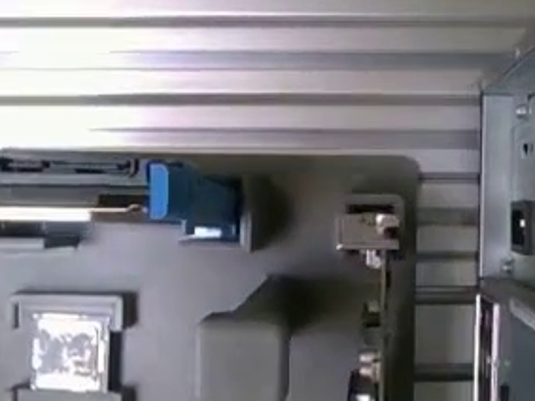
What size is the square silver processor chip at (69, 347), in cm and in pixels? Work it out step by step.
Physical size ≈ 3.7 cm
Opposite edges: (69, 313), (69, 390)
Size in the image = 390 - 313 = 77 px
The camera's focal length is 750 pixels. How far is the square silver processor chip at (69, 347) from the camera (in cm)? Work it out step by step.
Distance = focal length * physical size / size in the image = 750 * 3.7 / 77 = 36.0 cm
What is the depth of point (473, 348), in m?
0.374
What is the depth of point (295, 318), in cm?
37.2
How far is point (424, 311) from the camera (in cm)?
38.1
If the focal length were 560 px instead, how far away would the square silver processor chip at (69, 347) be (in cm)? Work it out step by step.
Distance = focal length * physical size / size in the image = 560 * 3.7 / 77 = 26.9 cm
